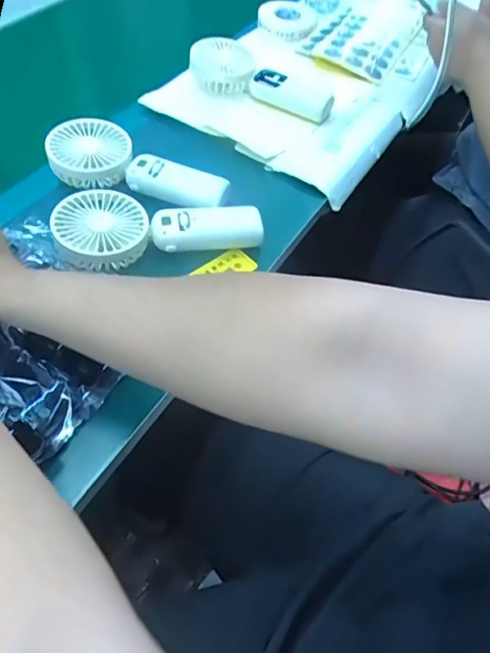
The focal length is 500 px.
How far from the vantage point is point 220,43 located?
69.5cm

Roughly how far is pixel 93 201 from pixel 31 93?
3.893 feet

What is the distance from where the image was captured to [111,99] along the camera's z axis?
1.529 m

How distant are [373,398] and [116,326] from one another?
163 millimetres

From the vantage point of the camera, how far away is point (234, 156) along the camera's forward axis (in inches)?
23.75

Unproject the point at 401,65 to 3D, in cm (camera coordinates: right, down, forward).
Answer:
(24.0, -40.0, 77.0)

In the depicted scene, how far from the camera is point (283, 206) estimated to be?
616 mm

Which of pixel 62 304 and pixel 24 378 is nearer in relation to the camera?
pixel 62 304

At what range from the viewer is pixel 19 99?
4.740 feet

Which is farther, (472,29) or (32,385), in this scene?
(472,29)

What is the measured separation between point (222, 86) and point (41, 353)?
0.452 m

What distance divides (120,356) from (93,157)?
29.9 cm

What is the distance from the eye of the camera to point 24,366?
0.391 m

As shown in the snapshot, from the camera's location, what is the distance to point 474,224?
720mm

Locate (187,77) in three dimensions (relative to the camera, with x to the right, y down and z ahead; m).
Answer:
(-0.079, -0.339, 0.684)

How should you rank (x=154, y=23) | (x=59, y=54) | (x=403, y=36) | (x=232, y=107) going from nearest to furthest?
1. (x=232, y=107)
2. (x=403, y=36)
3. (x=154, y=23)
4. (x=59, y=54)

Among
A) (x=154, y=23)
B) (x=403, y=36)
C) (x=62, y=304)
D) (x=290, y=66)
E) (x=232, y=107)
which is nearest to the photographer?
(x=62, y=304)

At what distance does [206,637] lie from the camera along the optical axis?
438 mm

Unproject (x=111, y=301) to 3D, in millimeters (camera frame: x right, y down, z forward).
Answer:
(-85, -16, 317)

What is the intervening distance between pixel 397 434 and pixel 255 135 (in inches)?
22.33

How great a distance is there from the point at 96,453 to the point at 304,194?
1.214 feet

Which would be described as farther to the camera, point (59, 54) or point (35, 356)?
point (59, 54)

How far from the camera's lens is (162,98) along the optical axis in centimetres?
74.0
